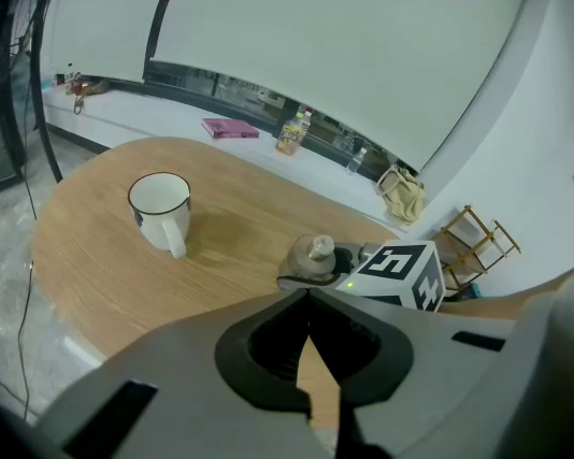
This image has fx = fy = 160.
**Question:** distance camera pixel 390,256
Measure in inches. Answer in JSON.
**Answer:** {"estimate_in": 5.5}

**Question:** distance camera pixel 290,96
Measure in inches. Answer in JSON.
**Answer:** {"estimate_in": 24.4}

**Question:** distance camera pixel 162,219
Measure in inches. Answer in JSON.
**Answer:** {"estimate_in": 6.4}

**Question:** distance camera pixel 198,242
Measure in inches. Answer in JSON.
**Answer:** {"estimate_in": 10.1}

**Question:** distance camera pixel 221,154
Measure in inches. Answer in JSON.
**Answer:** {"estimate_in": 17.2}

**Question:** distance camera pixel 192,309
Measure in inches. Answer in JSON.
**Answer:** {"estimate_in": 7.7}

